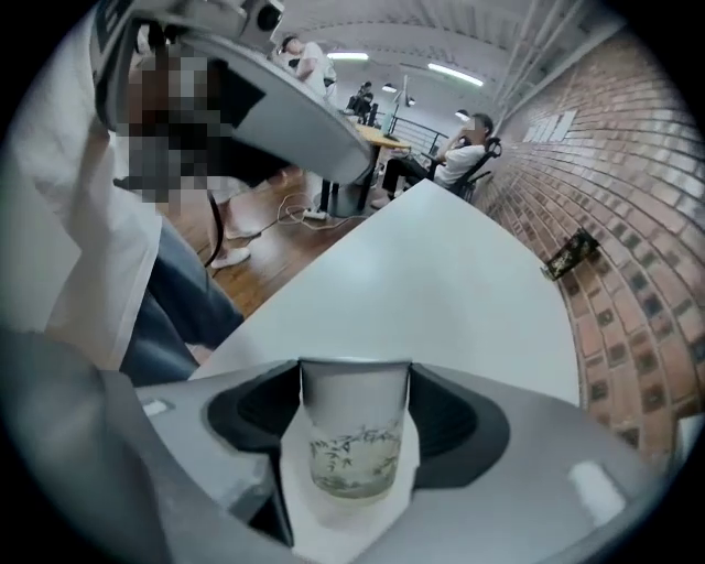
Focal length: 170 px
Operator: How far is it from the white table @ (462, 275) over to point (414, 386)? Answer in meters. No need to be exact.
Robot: 0.25
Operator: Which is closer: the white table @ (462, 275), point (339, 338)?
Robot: point (339, 338)
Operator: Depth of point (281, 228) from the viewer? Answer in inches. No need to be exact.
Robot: 57
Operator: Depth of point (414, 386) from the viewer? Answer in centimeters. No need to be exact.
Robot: 8
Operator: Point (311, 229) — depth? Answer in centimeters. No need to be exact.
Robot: 151
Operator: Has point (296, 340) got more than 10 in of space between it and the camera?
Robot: no
